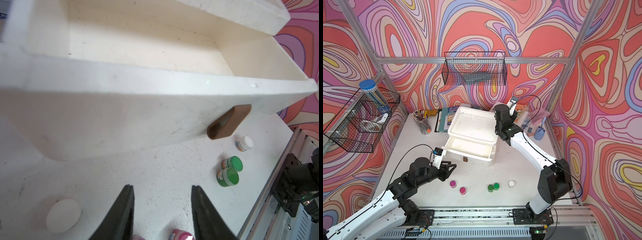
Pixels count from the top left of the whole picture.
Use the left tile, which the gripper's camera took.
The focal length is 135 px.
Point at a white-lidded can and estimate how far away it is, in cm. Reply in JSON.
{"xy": [63, 216], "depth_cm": 18.5}
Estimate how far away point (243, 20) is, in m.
0.147
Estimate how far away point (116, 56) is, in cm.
14.1
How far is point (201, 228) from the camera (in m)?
0.075
